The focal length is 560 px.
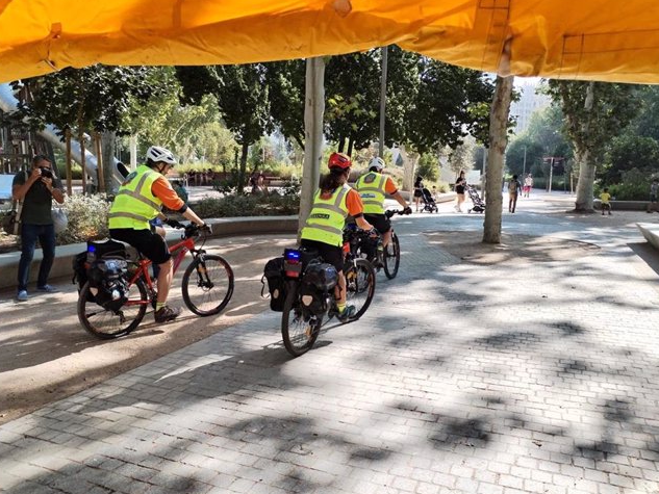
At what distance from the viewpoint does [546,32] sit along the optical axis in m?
1.89

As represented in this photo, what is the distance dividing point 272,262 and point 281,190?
17018 millimetres

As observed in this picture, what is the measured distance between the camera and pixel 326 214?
17.5ft

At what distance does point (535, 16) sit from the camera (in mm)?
1867

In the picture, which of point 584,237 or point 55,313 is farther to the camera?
point 584,237

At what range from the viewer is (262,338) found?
575cm

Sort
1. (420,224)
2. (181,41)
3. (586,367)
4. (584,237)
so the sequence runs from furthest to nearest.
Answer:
(420,224) → (584,237) → (586,367) → (181,41)

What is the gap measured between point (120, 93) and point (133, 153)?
35629 millimetres

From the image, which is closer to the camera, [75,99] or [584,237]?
[75,99]

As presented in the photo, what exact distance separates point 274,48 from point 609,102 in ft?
76.0

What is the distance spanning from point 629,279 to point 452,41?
8.23 m

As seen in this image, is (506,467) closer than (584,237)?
Yes

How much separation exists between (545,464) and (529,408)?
79 centimetres

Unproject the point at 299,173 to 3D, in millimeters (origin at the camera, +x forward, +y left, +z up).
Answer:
(40980, 2203, 5382)

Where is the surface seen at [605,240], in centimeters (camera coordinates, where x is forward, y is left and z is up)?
(1358, -666, 15)

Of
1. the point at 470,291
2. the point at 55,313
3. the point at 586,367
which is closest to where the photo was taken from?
the point at 586,367

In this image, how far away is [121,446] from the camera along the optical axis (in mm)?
3503

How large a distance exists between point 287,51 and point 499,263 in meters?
8.75

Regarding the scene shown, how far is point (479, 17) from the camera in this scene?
6.24ft

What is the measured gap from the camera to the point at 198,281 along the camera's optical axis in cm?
653

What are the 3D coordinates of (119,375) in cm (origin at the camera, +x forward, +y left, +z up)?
(472, 178, -109)

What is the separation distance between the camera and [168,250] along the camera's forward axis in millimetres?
5933

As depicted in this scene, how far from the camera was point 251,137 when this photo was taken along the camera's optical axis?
58.9 feet
